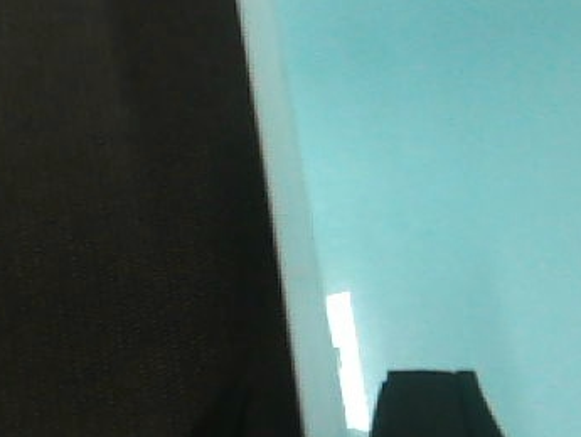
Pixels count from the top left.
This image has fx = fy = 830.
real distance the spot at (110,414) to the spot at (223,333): 4 cm
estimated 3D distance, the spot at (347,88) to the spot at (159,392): 10 cm
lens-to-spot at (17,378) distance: 23 cm
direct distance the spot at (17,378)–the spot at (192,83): 9 cm
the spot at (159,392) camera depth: 23 cm
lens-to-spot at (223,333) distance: 23 cm
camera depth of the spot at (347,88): 22 cm
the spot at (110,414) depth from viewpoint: 23 cm
